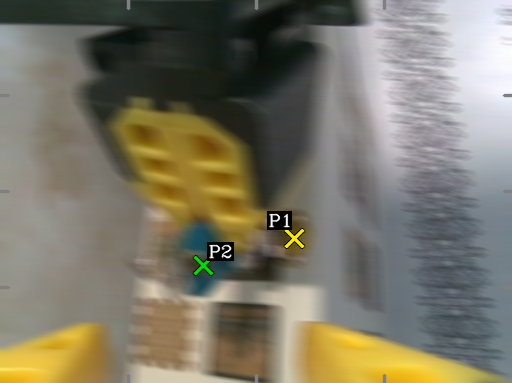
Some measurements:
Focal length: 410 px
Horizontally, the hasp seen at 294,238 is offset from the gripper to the right.
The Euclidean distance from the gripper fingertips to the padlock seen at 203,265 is 4.0 cm.
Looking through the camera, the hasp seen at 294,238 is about 14.5 cm away.
